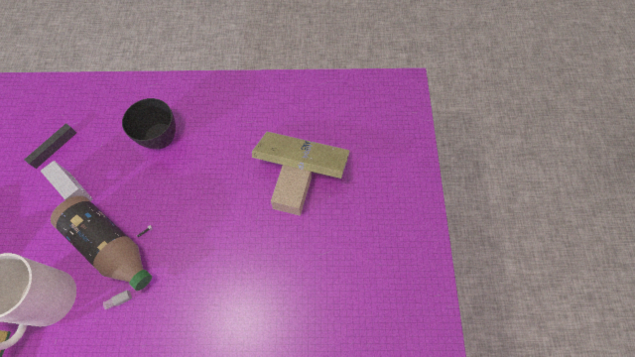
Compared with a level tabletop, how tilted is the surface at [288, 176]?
~0°.
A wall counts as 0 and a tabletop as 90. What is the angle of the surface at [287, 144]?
~57°.
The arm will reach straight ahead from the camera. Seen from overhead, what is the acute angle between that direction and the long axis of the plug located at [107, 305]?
~64°.
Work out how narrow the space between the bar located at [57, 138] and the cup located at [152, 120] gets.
~11.6 cm.
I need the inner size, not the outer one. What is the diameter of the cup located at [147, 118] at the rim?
~8.2 cm.
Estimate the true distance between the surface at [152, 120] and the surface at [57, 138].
~16.6 cm.
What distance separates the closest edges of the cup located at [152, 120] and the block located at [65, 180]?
~11.3 cm.
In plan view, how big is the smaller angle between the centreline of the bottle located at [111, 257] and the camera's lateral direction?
~39°.
